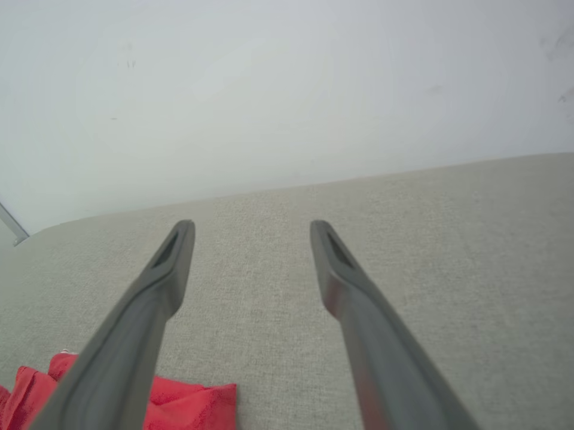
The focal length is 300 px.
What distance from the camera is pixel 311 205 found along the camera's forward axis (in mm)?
422

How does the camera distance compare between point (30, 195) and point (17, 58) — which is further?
point (30, 195)

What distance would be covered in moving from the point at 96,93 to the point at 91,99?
0.023m

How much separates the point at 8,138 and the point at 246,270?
0.851 meters

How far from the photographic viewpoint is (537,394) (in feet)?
0.648

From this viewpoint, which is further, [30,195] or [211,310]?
[30,195]

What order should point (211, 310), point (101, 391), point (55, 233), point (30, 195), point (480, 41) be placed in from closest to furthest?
1. point (101, 391)
2. point (211, 310)
3. point (480, 41)
4. point (55, 233)
5. point (30, 195)

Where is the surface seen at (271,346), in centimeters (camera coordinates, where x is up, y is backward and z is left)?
(-11.4, -25.3, 1.4)

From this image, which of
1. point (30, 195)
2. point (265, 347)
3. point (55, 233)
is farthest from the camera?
point (30, 195)

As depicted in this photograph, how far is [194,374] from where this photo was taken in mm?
244

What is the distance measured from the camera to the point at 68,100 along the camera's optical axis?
1.998ft

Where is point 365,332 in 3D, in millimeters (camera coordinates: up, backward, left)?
(-27, -69, -18)

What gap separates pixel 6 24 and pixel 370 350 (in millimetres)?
883

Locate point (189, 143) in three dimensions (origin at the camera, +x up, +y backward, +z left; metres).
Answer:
(0.161, -0.634, 0.218)

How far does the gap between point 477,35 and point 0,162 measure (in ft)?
3.889

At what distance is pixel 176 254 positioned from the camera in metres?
0.084

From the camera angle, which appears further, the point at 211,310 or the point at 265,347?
the point at 211,310

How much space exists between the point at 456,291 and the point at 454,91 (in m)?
0.401

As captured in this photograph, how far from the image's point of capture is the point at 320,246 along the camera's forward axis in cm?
9.5

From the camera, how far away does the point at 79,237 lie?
0.510 m

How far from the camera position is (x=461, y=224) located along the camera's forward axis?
329 millimetres

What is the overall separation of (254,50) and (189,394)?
52.8 centimetres

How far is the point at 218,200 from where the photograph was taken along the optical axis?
0.507 meters
